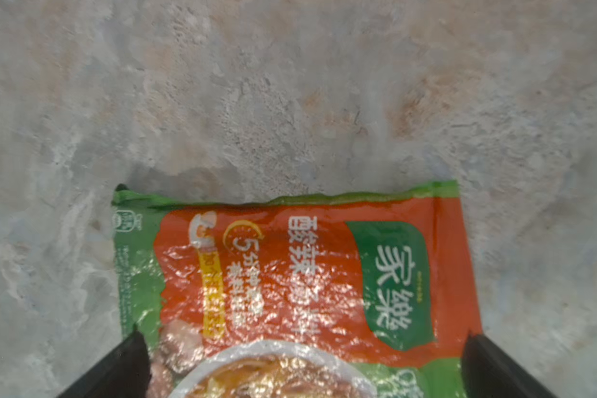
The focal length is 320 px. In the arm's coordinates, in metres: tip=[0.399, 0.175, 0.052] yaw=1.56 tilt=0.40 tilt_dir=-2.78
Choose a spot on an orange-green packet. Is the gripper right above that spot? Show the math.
Orange-green packet: at (301, 307)
Spot straight below the gripper: (313, 312)
Gap right in the image ≈ -0.005 m
Gap up in the image ≈ 0.002 m
Image right, in the arm's axes = (cos(yaw), sin(yaw)) = (cos(1.56), sin(1.56)) = (0.011, 1.000)
Image up, in the arm's axes = (-sin(yaw), cos(yaw)) = (-1.000, 0.011)
Move = gap right · image right + gap up · image up = -0.005 · (0.011, 1.000) + 0.002 · (-1.000, 0.011) = (-0.002, -0.005) m
Goal = tip + move = (0.399, 0.175) + (-0.002, -0.005) = (0.397, 0.170) m
Distance to move = √((-0.002)² + (-0.005)²) = 0.005 m
Lined up (within 0.02 m)? 0.005 < 0.02, so yes
